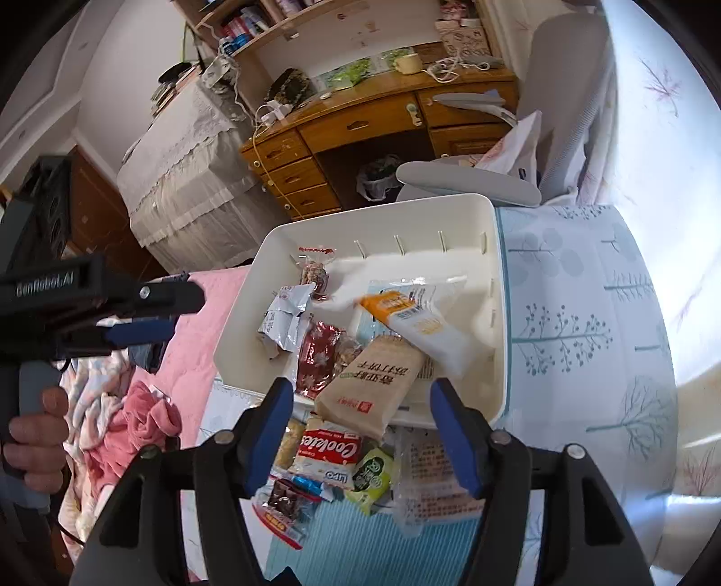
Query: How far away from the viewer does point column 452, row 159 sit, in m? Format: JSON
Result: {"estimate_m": 0.767}
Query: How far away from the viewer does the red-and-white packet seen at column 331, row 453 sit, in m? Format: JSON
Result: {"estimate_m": 0.241}
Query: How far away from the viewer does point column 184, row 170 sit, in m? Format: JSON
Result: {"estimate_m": 1.124}
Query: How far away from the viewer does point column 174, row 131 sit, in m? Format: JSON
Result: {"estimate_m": 1.013}
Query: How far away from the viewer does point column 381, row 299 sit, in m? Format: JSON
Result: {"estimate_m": 0.284}
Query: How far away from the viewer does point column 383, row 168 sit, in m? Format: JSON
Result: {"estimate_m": 1.342}
